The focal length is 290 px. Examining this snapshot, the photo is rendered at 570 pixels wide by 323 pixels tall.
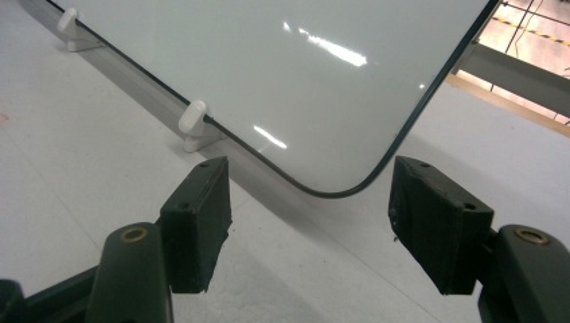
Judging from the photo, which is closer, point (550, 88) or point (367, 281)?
point (367, 281)

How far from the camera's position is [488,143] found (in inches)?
10.96

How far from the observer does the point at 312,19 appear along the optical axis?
16.3cm

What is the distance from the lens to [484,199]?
0.22m

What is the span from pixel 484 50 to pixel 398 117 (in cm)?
168.2

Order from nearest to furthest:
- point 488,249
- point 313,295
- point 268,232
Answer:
point 488,249
point 313,295
point 268,232

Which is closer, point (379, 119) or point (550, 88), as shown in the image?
point (379, 119)

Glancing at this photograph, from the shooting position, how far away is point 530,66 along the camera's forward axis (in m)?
1.39

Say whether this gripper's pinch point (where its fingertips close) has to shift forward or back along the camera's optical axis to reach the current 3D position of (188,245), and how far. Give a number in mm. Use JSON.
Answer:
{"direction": "back", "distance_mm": 44}

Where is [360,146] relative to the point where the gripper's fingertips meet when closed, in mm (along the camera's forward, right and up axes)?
(38, 30, 14)

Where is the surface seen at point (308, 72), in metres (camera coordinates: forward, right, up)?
(0.162, 0.013, 0.049)

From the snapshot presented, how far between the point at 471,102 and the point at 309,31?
0.26m

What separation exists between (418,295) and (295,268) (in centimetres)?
6.8

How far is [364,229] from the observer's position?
180mm

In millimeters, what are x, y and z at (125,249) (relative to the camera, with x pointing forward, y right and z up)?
(61, -33, -19)

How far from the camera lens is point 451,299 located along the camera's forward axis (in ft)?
0.52

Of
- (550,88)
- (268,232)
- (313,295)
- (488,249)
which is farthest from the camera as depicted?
(550,88)

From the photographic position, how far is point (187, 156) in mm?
197

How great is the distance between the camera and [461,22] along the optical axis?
5.44 inches

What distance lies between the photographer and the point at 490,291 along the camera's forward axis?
0.212 feet

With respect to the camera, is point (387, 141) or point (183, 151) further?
point (183, 151)

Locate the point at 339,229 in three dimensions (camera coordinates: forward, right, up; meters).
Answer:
(0.177, 0.033, -0.041)

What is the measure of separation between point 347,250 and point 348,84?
0.09 meters

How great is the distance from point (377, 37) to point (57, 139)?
20.4 centimetres

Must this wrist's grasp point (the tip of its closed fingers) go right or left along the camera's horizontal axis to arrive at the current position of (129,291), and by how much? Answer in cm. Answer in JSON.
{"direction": "left", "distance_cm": 3.6}

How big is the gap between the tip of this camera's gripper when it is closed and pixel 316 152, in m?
0.05

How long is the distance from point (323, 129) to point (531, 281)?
0.12 metres
